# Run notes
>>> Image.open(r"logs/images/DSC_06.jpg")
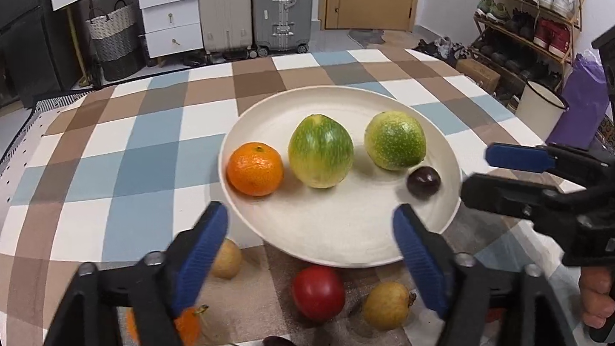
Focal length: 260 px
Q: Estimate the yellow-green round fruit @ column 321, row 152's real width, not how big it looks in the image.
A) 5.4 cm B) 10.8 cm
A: A)
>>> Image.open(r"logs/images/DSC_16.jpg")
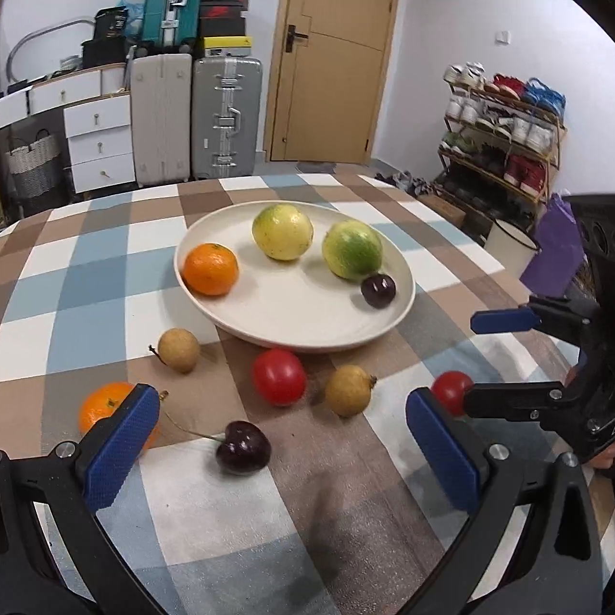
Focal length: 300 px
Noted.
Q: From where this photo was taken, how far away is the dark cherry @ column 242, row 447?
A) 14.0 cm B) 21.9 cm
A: A)
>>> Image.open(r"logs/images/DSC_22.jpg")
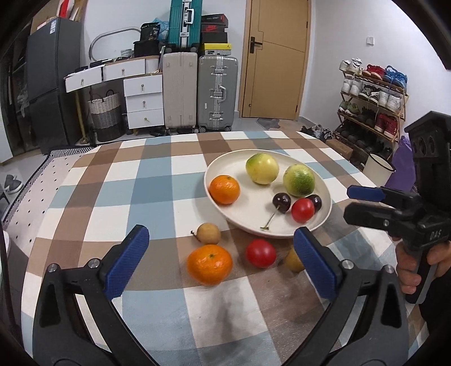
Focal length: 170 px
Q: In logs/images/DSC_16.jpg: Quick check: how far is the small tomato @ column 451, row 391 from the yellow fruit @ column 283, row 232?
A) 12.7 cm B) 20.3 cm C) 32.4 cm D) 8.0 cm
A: B)
